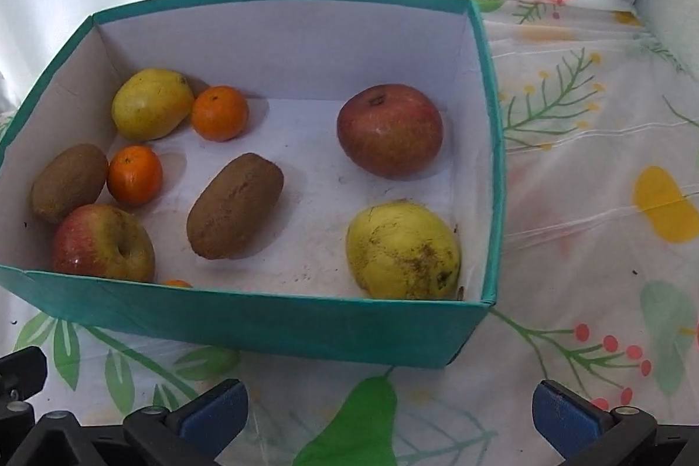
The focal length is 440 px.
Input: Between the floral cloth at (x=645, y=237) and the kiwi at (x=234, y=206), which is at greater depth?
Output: I think the floral cloth.
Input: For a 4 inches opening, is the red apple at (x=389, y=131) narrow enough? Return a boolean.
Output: true
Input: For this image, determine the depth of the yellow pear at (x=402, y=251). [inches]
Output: Approximately 8.5 inches.
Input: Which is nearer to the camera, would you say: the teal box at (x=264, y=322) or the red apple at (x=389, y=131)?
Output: That would be the teal box.
